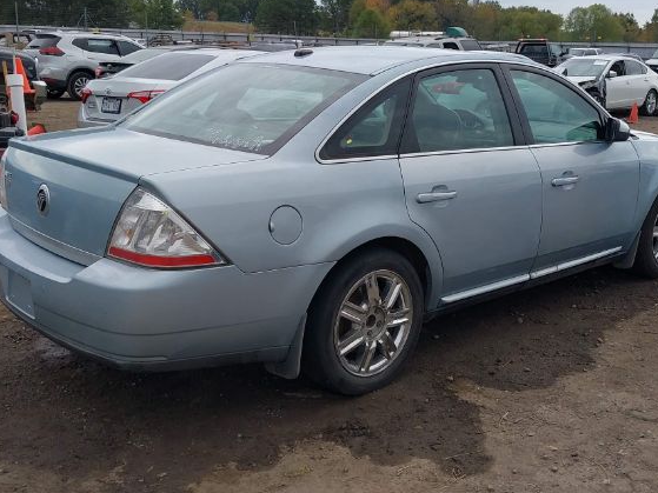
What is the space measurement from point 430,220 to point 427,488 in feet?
4.42

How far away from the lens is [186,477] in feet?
11.2

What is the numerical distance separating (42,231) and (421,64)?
2064mm

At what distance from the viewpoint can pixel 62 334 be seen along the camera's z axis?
361 centimetres

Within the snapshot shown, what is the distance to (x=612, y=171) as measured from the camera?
17.2ft

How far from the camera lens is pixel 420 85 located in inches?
172

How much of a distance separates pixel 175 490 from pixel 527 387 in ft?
6.14

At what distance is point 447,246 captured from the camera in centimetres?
425

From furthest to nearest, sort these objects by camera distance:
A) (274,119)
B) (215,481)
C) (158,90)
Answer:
(158,90) → (274,119) → (215,481)

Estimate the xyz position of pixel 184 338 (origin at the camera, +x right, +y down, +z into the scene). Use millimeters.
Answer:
(-576, 365, 3432)

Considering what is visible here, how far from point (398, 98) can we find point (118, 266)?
1.66 m

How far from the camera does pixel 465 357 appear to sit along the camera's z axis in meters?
4.65

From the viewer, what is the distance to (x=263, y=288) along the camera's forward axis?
3534 mm

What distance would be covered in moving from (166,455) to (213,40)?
4654cm

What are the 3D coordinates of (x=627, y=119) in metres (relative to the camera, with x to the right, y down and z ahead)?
(7.04, -2.99, 19.39)

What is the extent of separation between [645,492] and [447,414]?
96 cm

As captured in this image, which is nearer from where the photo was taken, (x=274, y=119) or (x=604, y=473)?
(x=604, y=473)

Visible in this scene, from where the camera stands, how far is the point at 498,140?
4637mm

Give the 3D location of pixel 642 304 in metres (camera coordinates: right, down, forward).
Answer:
(2.09, 0.39, 5.55)

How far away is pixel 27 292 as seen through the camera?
3.77 m

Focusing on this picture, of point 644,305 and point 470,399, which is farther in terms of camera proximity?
point 644,305

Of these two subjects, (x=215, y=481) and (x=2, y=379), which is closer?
(x=215, y=481)

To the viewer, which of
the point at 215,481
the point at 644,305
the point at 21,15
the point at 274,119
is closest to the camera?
the point at 215,481
